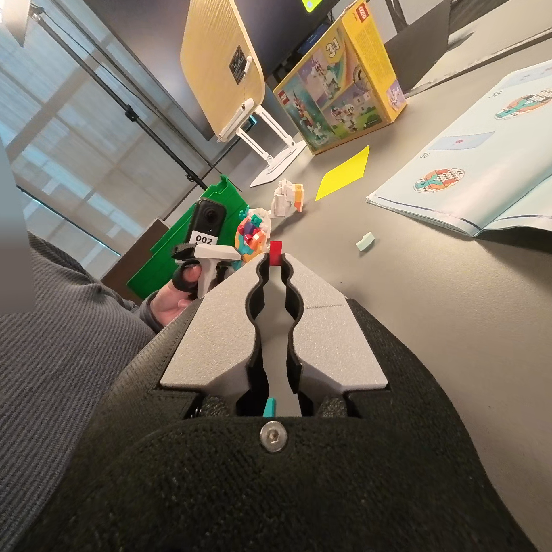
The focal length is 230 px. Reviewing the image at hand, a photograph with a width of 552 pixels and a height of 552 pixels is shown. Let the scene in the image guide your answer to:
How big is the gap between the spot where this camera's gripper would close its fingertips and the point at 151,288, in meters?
0.394

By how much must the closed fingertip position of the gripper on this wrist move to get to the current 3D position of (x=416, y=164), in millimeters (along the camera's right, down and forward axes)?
(143, -99, 81)

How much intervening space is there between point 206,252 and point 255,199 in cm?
43.9

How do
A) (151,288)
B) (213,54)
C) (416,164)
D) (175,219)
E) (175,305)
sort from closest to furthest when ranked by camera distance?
(416,164)
(175,305)
(151,288)
(213,54)
(175,219)

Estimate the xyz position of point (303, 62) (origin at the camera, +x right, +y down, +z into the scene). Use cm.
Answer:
(4.2, -32.7, 35.5)

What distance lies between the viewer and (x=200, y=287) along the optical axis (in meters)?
0.249

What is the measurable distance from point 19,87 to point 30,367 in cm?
337.7

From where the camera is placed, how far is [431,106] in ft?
0.957

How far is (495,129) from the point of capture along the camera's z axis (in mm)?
187

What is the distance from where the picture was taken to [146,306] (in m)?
0.304

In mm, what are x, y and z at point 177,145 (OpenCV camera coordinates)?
(-1115, -1478, 2615)

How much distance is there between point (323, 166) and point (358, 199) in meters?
0.191

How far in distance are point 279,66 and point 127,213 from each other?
221.2 centimetres

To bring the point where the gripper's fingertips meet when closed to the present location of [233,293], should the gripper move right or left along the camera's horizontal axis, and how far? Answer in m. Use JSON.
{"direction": "left", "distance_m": 0.018}

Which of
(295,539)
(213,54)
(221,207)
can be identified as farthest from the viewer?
(213,54)

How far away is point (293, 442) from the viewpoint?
49mm

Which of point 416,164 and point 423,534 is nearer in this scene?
point 423,534

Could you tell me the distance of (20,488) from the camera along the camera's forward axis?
141 mm

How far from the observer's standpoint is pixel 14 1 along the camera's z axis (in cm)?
68.4

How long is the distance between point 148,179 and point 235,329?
313.9cm

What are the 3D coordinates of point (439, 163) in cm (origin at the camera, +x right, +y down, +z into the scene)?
(14.9, -10.2, 21.1)

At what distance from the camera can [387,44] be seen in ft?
1.488

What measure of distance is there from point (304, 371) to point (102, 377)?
8.35 inches

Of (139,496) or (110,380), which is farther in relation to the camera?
(110,380)

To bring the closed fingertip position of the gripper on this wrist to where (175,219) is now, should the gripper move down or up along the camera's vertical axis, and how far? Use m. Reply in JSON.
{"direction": "up", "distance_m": 0.680}

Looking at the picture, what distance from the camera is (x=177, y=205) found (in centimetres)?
282.0

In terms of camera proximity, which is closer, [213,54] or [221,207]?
[221,207]
